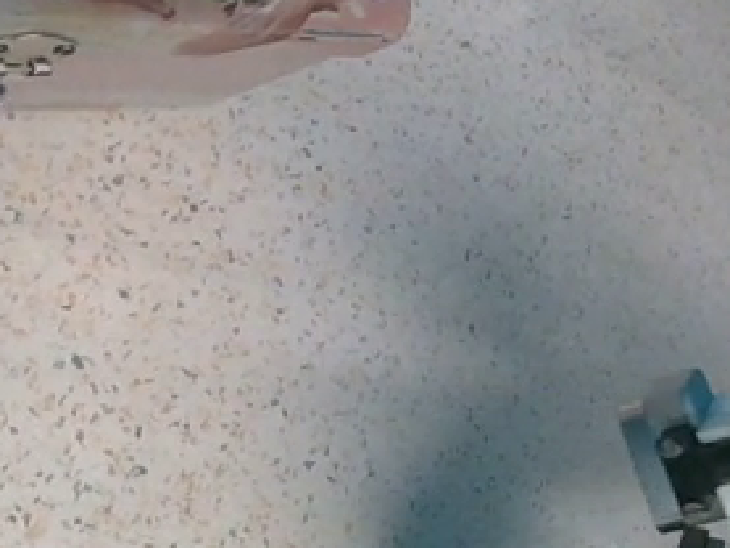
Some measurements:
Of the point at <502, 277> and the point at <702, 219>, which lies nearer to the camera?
point at <502, 277>
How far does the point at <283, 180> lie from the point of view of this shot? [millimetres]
372
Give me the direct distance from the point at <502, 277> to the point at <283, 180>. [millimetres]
132
